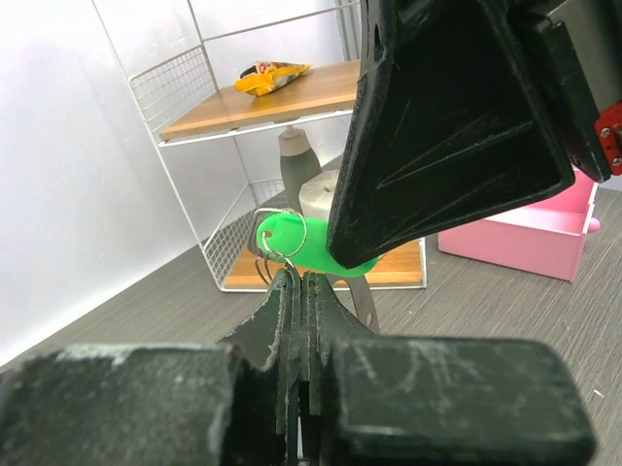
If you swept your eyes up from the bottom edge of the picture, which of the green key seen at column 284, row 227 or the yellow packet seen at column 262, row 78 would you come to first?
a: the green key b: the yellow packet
a

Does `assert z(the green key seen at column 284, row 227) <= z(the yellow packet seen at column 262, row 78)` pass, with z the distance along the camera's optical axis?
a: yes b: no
a

